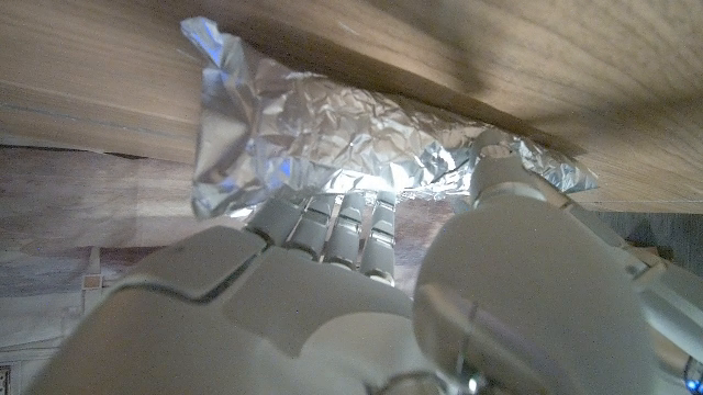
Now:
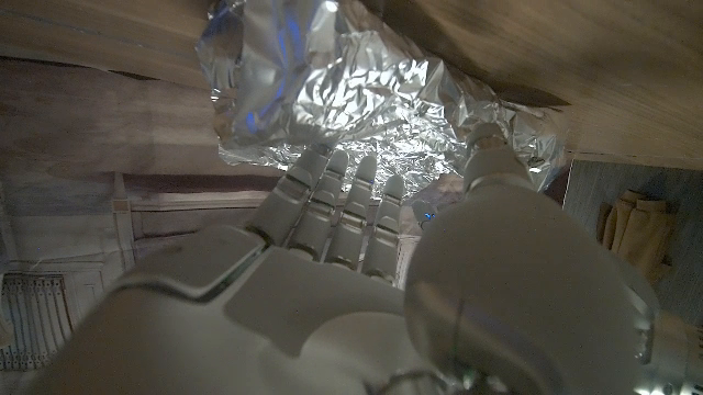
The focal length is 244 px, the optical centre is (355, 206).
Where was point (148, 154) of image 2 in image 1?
[130, 226]
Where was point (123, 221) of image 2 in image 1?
[91, 298]
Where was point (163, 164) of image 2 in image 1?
[143, 235]
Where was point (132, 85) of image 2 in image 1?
[123, 164]
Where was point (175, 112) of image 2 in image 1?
[161, 186]
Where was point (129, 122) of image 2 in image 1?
[114, 197]
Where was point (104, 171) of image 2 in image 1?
[81, 246]
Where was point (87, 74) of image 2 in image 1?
[82, 156]
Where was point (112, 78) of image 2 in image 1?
[105, 159]
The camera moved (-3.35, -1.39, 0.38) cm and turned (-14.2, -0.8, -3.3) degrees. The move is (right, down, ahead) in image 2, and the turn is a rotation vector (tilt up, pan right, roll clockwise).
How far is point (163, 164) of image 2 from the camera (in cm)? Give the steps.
Match in image 1: (143, 235)
Lens distortion: small
Corrected for the turn = (143, 235) rotated by (14.2, 0.8, 3.3) degrees = (148, 162)
Disparity in x = 148 − 163 = -15 px
Pixels from centre = 148 − 355 = -207 px
Depth = (focal length × move right − pixels from centre × move ahead) / disparity = (244 × (-3.35) − (-207) × 0.38) / (-15) = (-817.4 − (-78.66)) / (-15) = -738.74 / (-15) = 49.2 cm
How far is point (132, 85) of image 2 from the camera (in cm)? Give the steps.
Match in image 1: (123, 164)
Lens distortion: small, but non-square pixels can throw off triangulation
Depth ≈ 44.8 cm
